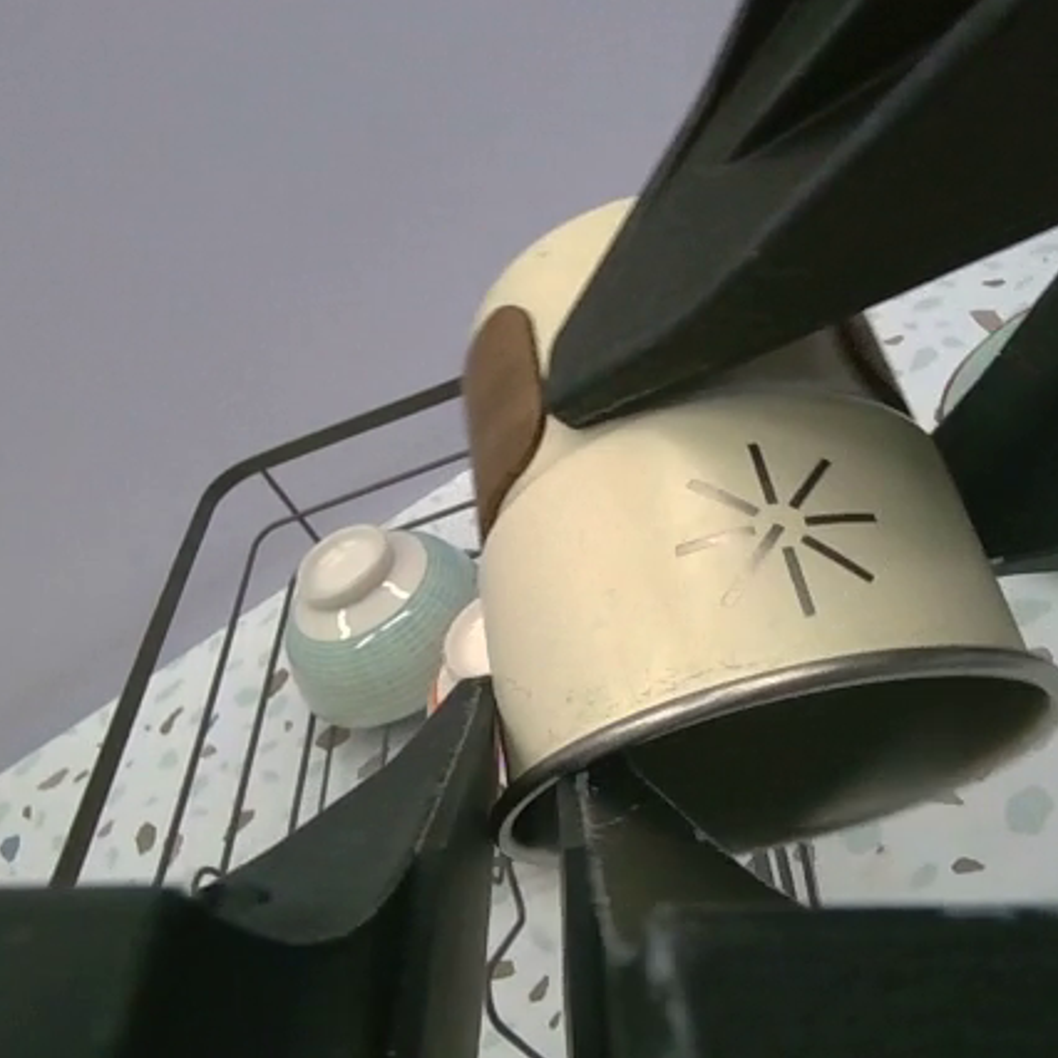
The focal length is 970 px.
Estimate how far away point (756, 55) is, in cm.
11.4
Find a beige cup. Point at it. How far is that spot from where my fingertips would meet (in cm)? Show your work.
Where the fingertips would meet: at (528, 717), depth ≈ 14.8 cm
Beige cup: at (741, 592), depth ≈ 10.4 cm
Ahead = object depth − fingertip depth = 10.4 − 14.8 = -4.4 cm
Right of the fingertips ≈ 2.5 cm
Down from the fingertips ≈ -2.1 cm
Straight-line distance = √(ahead² + right² + down²) = √((-4.4)² + 2.5² + (-2.1)²) = 5.5 cm
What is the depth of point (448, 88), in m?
0.541
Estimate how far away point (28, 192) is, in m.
0.481
